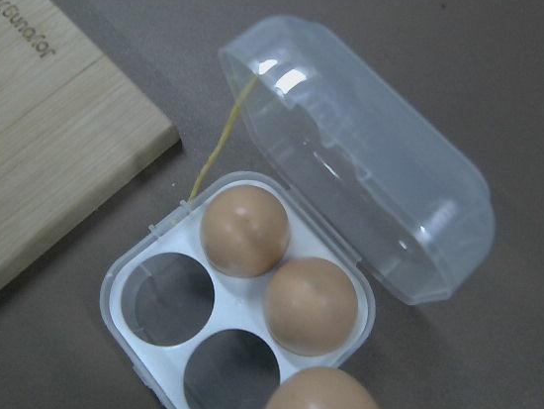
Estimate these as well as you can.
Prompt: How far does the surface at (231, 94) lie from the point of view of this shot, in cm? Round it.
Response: 29 centimetres.

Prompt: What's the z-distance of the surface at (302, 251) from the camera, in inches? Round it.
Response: 9 inches.

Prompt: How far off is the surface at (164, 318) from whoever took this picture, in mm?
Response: 242 millimetres.

